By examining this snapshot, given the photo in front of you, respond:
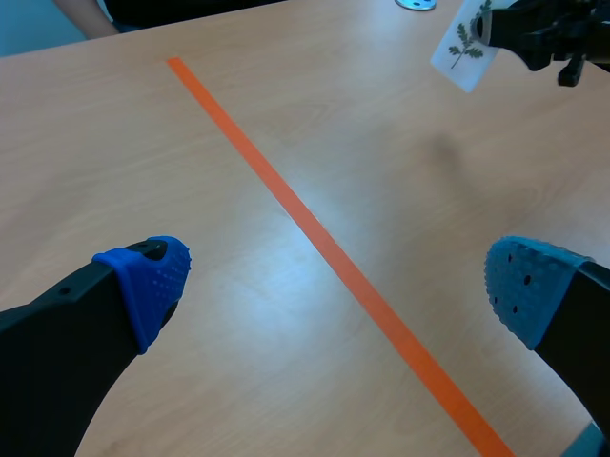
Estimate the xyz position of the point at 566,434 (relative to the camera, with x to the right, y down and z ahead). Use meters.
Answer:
(0.185, 0.143, 0.266)

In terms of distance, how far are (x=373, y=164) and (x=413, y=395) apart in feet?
0.772

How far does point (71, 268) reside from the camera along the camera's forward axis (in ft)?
1.019

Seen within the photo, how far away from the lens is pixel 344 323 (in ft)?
0.989

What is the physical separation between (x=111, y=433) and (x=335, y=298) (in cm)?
18.5

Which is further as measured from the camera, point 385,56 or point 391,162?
point 385,56

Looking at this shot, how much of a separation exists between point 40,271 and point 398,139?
376 millimetres

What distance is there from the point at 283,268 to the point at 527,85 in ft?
1.485

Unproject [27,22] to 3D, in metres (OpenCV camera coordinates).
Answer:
(-0.639, -0.486, 0.845)

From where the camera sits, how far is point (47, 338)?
6.5 centimetres

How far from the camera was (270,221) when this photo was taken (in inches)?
13.85

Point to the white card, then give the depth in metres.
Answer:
(463, 48), 0.396 metres

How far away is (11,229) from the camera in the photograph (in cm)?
32.7

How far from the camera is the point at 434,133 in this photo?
44.3 centimetres

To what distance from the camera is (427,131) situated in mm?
444

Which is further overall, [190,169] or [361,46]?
[361,46]

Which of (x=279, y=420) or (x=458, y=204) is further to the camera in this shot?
(x=458, y=204)

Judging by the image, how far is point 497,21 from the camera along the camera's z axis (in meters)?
0.348
